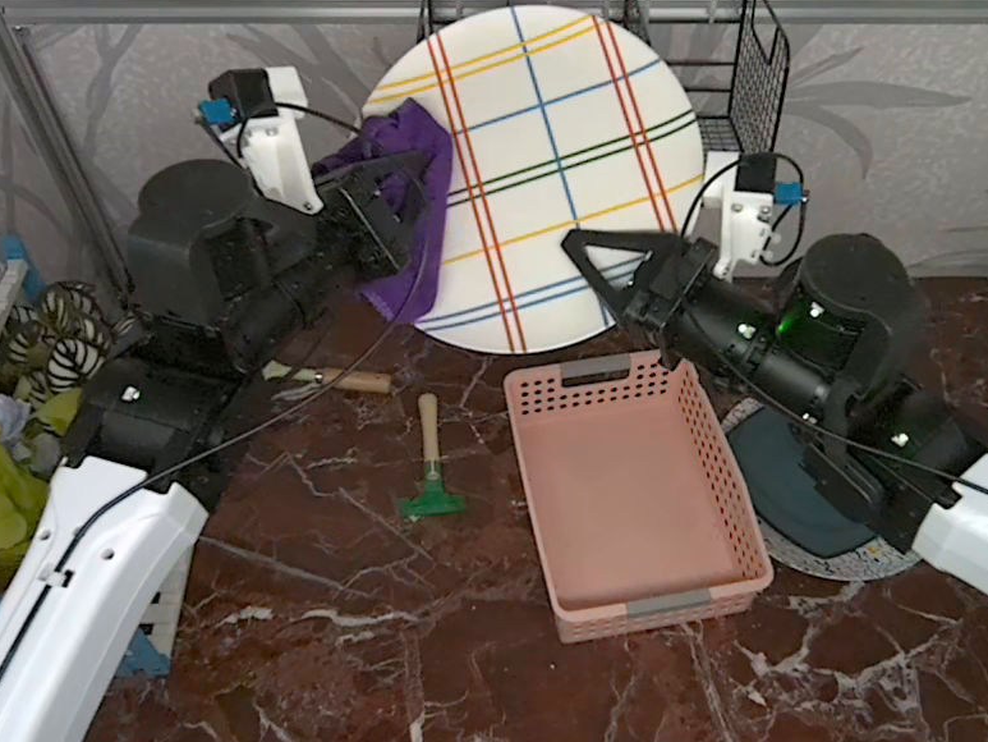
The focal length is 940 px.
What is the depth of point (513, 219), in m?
0.653
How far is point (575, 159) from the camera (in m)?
0.652
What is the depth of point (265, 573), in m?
0.970
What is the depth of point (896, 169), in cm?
115.3
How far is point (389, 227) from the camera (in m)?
0.594
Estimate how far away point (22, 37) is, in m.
0.980
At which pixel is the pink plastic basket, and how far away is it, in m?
(635, 491), 1.002 m
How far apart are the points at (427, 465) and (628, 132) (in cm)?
50.2
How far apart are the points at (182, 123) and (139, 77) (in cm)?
6.7
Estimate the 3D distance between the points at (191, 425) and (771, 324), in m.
0.339
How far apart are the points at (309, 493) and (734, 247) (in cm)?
60.2
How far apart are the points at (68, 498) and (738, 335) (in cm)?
37.9
